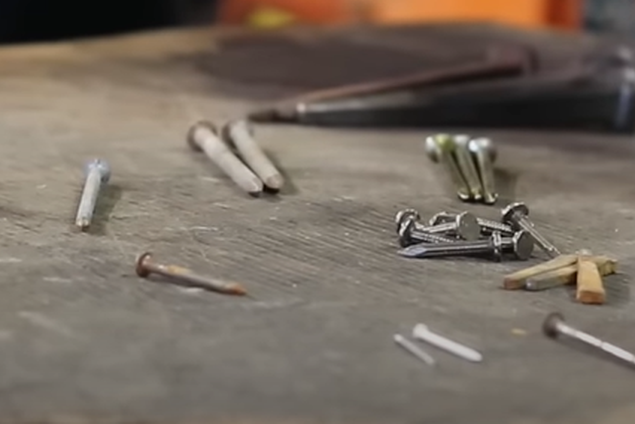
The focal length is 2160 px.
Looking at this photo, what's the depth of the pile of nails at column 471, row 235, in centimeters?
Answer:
66.0 centimeters.
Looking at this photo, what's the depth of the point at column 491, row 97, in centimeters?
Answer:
82.5 centimeters.
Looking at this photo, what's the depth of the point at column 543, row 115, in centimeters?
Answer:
82.3 centimeters.
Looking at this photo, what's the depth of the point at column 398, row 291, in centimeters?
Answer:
62.4 centimeters.
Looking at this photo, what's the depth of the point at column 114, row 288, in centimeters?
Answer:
61.5 centimeters.
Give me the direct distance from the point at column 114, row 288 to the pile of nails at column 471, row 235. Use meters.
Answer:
Straight line: 0.119 meters.
